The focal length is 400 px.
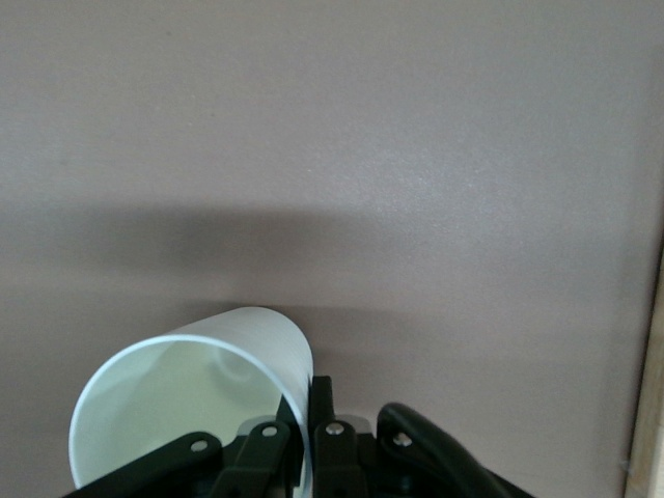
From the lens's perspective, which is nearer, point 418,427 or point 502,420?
point 418,427

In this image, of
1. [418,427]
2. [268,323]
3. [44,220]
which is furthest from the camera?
[44,220]

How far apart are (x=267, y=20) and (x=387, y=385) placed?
0.609 feet

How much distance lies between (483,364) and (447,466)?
114 mm

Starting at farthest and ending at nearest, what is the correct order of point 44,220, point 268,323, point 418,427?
point 44,220
point 268,323
point 418,427

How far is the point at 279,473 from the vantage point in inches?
4.04

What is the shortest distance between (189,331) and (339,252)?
0.083 meters

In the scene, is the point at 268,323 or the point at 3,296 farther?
the point at 3,296

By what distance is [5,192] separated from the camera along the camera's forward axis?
7.55 inches

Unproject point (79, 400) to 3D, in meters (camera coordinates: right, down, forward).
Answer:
(-0.085, 0.050, 0.132)

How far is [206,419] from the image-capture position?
0.189 metres

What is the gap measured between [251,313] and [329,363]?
49 mm

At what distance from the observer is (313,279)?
19.7 cm

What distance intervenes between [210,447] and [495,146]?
17.3cm

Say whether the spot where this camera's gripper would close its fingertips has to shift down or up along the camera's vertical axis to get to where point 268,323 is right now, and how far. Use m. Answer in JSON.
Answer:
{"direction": "up", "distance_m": 0.029}

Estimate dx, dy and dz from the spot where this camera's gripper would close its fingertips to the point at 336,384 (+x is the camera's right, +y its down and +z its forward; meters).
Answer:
(0.012, 0.008, 0.038)

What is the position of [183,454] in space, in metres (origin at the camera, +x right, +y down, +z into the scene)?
(-0.040, 0.054, 0.104)

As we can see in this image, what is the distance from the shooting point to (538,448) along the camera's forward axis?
205 millimetres

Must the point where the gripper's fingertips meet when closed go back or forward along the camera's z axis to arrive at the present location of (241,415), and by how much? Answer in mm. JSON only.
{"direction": "forward", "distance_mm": 40}

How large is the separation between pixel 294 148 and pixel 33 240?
13.5 centimetres

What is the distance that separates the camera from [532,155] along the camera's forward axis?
192 mm

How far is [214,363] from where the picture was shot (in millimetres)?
206

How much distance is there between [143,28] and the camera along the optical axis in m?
0.186

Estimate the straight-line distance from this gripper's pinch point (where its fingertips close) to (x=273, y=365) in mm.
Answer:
38

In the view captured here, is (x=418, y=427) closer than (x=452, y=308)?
Yes

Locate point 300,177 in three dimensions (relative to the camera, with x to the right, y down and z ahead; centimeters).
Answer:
(-1.6, -3.5, 19.2)

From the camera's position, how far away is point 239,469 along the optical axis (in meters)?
0.093
